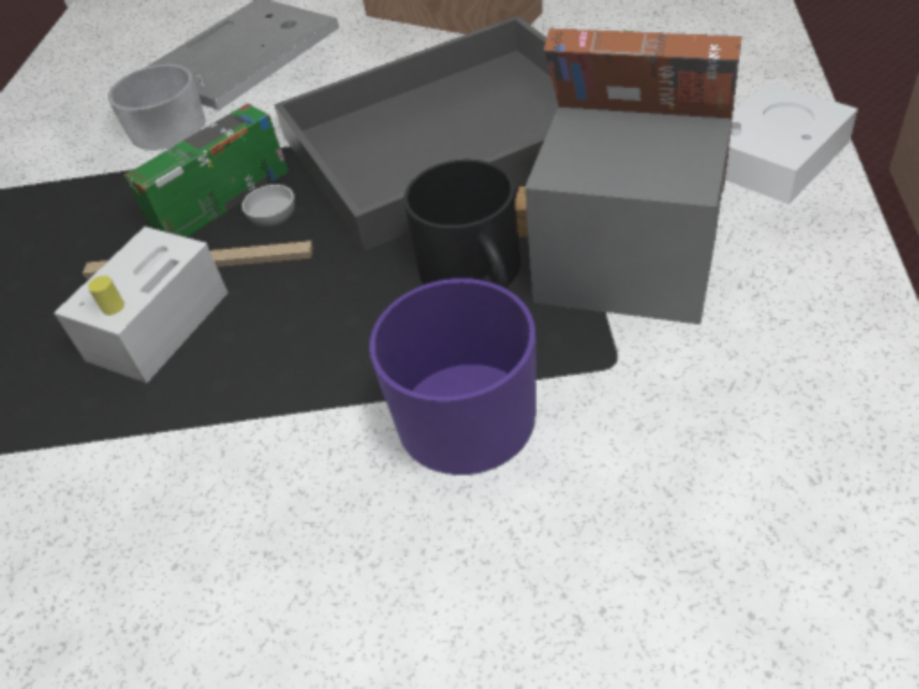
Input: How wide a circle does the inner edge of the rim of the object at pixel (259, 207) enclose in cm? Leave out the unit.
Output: 4.7
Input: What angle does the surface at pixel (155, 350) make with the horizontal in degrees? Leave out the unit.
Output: 90
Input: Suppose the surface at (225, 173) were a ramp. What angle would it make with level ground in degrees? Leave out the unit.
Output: 90
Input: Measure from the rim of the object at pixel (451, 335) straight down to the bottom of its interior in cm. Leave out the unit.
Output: 8.6
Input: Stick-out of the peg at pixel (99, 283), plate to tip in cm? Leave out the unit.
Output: 2.6
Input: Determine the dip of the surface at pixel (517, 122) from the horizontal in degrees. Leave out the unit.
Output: 0
